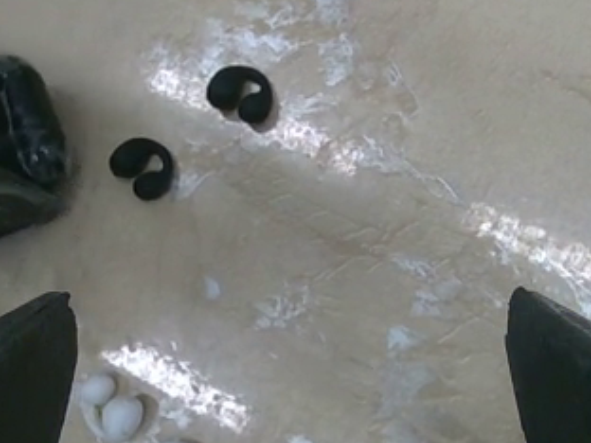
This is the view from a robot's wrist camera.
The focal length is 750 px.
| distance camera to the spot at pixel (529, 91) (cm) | 28 |
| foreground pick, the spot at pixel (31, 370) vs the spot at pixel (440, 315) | spot at pixel (31, 370) |
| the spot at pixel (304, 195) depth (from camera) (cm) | 29 |
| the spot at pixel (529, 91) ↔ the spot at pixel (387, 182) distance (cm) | 6 |
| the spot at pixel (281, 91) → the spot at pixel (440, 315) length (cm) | 11 |
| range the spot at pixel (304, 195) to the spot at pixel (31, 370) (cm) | 18 |
